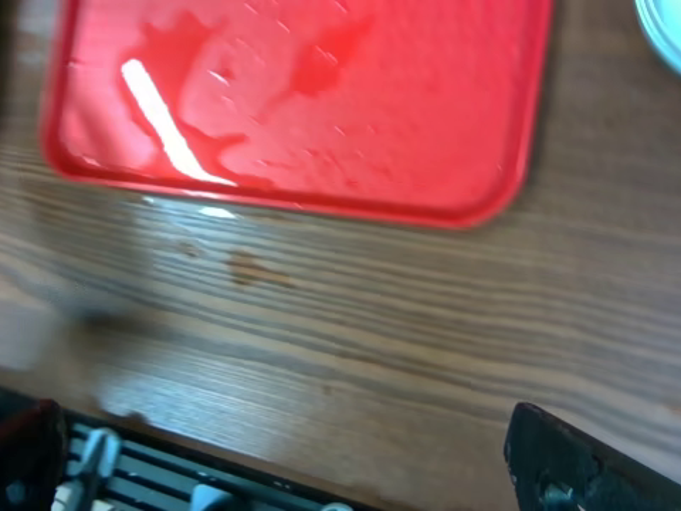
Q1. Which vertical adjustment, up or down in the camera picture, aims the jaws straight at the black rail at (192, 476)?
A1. down

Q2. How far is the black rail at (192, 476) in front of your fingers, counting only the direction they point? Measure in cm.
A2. 19.2 cm

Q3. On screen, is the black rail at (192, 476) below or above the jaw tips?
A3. below

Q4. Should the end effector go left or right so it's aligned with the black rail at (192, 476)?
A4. left

